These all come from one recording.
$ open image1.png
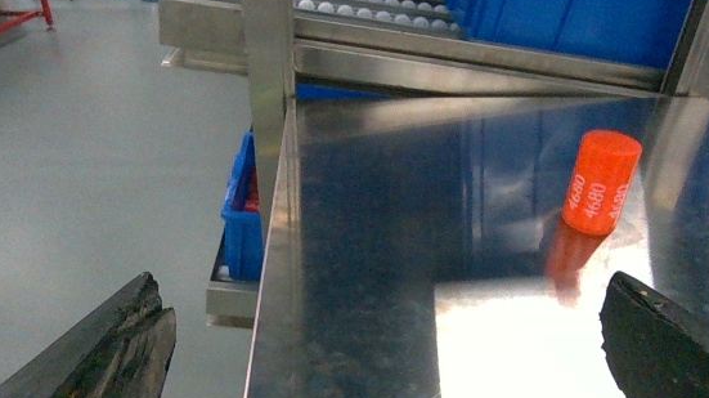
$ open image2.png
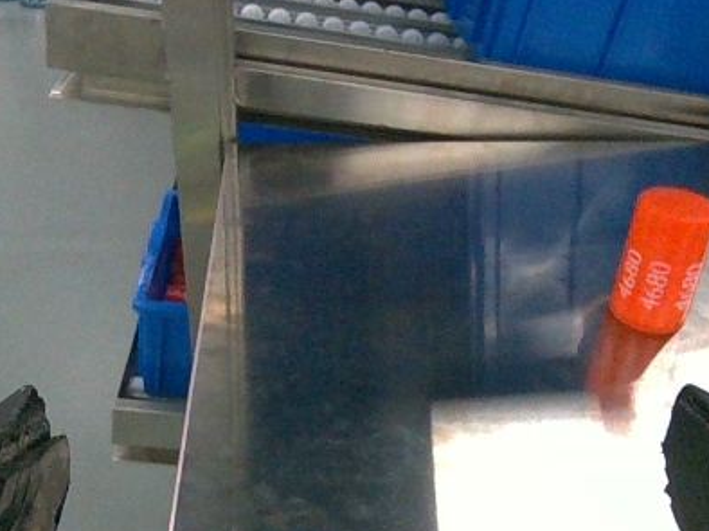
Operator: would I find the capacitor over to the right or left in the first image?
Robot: right
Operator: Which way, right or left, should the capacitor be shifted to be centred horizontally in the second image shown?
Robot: left
